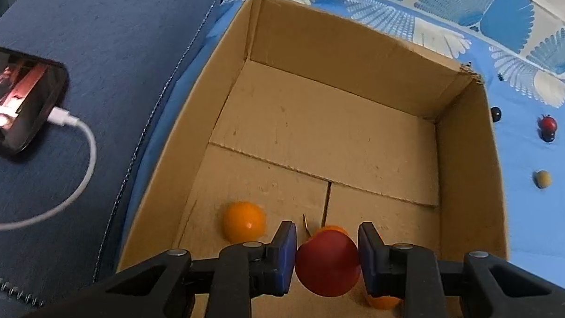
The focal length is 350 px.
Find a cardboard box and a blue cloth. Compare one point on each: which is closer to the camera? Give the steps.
Cardboard box: pixel (316, 115), depth ≈ 40.7 cm
Blue cloth: pixel (127, 9), depth ≈ 26.9 cm
Comparison: 26.9 < 40.7
Closer: blue cloth
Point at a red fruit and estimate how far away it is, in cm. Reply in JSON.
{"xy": [326, 265], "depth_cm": 13.8}
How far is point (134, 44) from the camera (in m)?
0.268
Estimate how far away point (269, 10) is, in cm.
36.0
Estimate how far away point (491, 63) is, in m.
0.620
